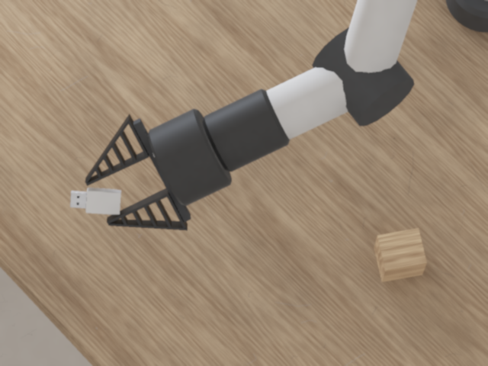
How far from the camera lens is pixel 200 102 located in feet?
4.492

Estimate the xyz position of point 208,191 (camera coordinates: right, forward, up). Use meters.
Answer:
(-0.026, 1.190, -0.007)

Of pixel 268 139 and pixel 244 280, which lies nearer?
pixel 268 139

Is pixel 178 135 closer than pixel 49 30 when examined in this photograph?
Yes

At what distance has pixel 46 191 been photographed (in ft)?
4.394

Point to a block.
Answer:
(399, 255)

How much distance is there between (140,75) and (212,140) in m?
0.219

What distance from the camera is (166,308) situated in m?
1.304

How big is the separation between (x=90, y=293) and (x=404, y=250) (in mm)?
258

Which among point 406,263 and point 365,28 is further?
point 406,263

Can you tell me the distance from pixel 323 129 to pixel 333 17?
0.107m

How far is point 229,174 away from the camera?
120.5 cm

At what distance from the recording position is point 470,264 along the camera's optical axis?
4.330 feet

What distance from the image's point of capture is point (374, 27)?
1135 mm

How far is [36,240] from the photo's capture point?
1.324 m

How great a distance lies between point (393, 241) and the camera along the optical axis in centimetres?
129.2

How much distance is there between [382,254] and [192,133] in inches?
8.29

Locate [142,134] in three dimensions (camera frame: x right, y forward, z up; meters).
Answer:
(-0.075, 1.190, 0.036)
